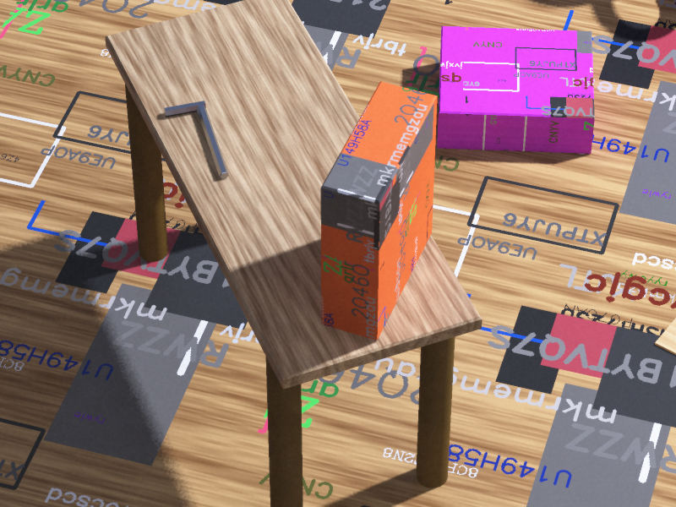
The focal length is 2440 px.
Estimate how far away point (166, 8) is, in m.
1.380
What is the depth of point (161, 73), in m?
1.147
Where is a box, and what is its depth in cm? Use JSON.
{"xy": [378, 209], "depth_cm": 97.4}
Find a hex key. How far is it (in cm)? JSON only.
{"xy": [207, 131], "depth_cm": 111.4}
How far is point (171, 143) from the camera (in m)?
1.115
